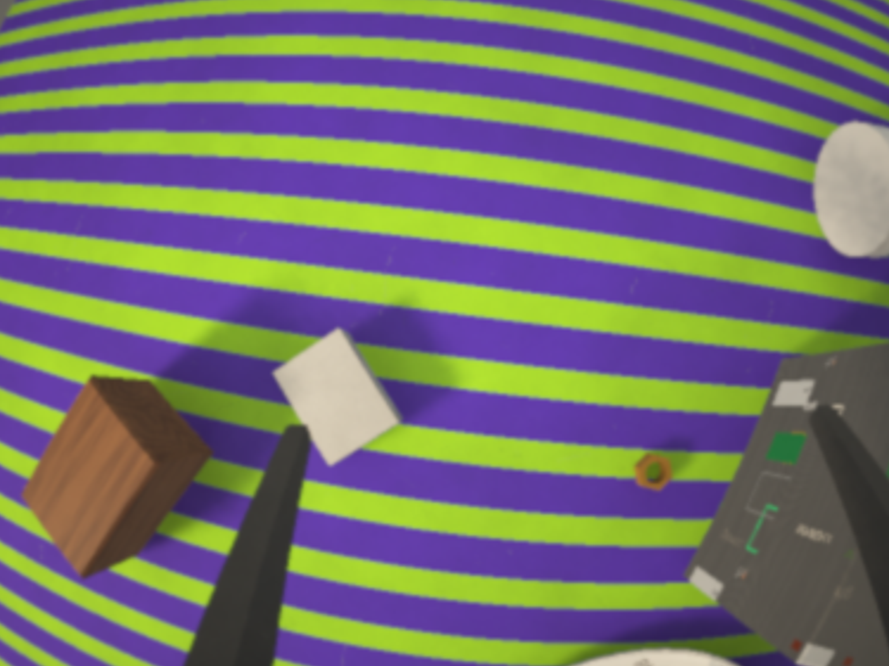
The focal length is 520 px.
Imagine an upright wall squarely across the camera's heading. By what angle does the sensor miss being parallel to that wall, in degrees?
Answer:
83
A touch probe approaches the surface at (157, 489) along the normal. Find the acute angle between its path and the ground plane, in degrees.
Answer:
1
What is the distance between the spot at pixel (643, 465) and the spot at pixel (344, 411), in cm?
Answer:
11.1
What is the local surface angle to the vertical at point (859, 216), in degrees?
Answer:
0
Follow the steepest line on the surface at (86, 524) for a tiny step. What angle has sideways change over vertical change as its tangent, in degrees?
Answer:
90
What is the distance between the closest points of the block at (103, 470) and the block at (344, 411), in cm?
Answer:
4.4
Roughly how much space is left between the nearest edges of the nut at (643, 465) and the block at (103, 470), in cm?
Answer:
16.6
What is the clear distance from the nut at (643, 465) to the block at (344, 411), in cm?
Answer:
9.0
